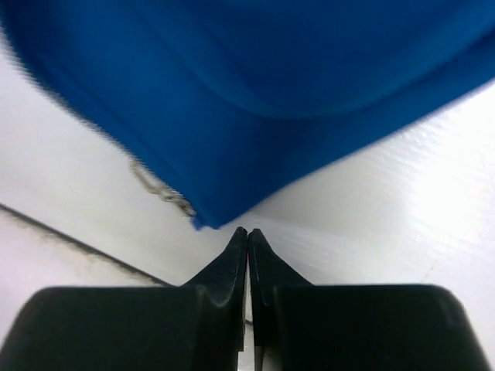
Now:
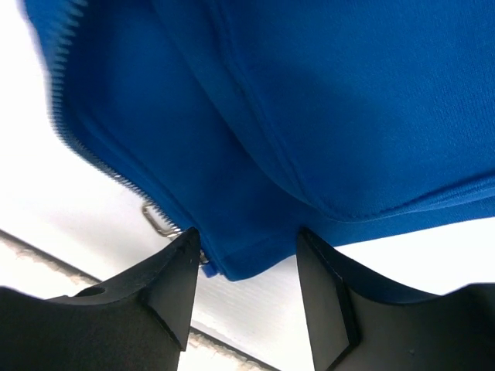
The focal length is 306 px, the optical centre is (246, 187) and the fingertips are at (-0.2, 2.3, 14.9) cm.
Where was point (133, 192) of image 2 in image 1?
[117, 148]
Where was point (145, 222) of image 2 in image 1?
[138, 184]
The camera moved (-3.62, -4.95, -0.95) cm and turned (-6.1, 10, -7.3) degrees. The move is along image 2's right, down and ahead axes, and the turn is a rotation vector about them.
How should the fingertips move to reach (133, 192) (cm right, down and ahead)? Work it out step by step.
Same point in image 1: (117, 148)
Lens distortion: small
With the camera's turn undone = (117, 148) rotated by (6.1, -10, 7.3) degrees = (54, 87)
Shift in y = 87 - 192 = -105 px
Pixels from centre = 87 - 187 = -100 px
Depth = (focal length × move down - pixels from centre × move ahead) / shift = (306 × (-4.95) - (-100) × (-0.95)) / (-105) = (-1514.7 - 95) / (-105) = -1609.7 / (-105) = 15.3 cm
Right of the camera = (x - centre x) × depth / focal length = (133 - 246) × 15.3 / 306 = -5.7 cm
Down from the camera = (y - centre y) × depth / focal length = (192 - 187) × 15.3 / 306 = 0.2 cm
From the fingertips = (right, down, depth) - fingertips = (-5.7, 0.2, 15.3) - (-0.2, 2.3, 14.9) = (-5.5, -2.1, 0.4) cm
Between the fingers? no
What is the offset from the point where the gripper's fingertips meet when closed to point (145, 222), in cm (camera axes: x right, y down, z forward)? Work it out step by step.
Same point in image 1: (138, 184)
Lens distortion: small
With the camera's turn undone = (138, 184) rotated by (6.1, -10, 7.3) degrees = (76, 131)
Shift in y = 131 - 222 = -91 px
Pixels from centre = 131 - 187 = -56 px
Depth = (focal length × move down - pixels from centre × move ahead) / shift = (306 × (-4.95) - (-56) × (-0.95)) / (-91) = (-1514.7 - 53.2) / (-91) = -1567.9 / (-91) = 17.2 cm
Right of the camera = (x - centre x) × depth / focal length = (145 - 246) × 17.2 / 306 = -5.7 cm
Down from the camera = (y - centre y) × depth / focal length = (222 - 187) × 17.2 / 306 = 2.0 cm
From the fingertips = (right, down, depth) - fingertips = (-5.7, 2.0, 17.2) - (-0.2, 2.3, 14.9) = (-5.5, -0.3, 2.3) cm
Between the fingers? no
